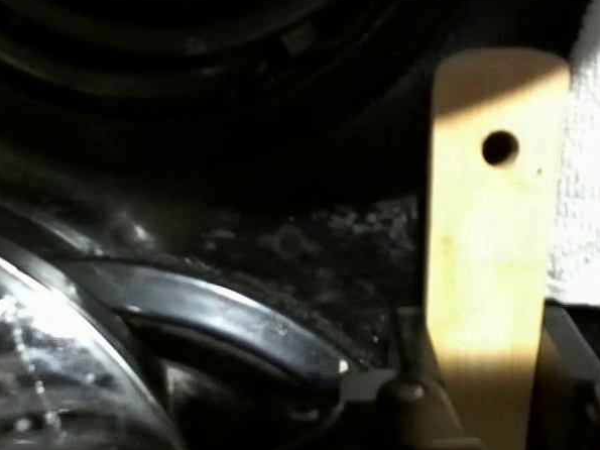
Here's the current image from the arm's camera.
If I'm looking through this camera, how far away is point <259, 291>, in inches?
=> I'd estimate 8.0 inches.
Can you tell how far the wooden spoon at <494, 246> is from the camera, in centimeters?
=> I'd say 14.7 centimeters.
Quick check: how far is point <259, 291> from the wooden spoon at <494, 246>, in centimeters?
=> Just about 7.7 centimeters.
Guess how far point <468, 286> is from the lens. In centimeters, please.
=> Close to 15.0 centimeters.
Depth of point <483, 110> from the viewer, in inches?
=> The depth is 5.5 inches.
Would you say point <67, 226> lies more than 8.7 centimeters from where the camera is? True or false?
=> True.
